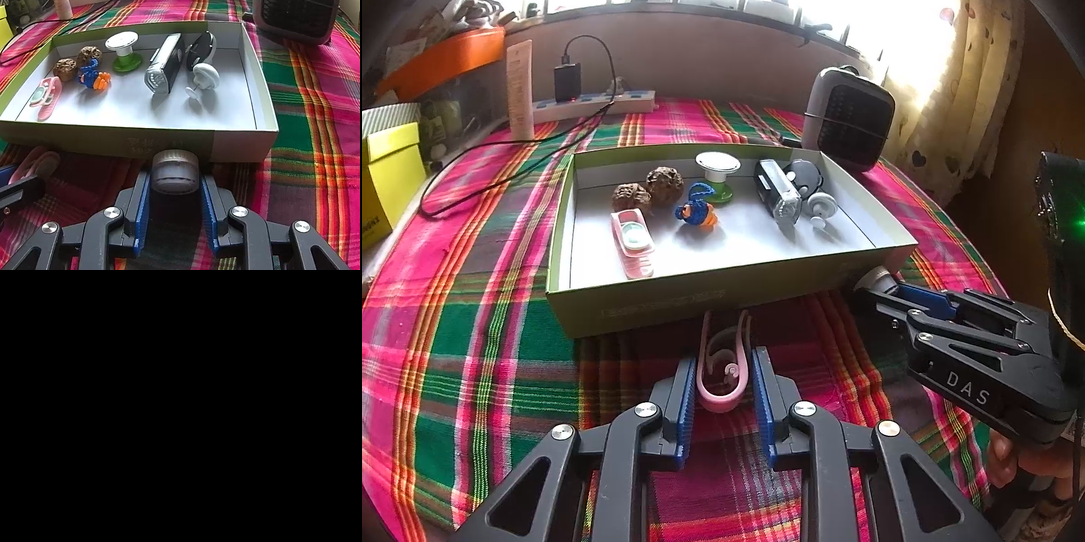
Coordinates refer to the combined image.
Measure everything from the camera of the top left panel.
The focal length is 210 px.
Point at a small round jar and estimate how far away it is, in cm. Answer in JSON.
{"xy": [175, 170], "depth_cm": 10.7}
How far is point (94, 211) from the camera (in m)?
0.122
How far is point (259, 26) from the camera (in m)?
0.244
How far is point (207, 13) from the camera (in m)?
0.292
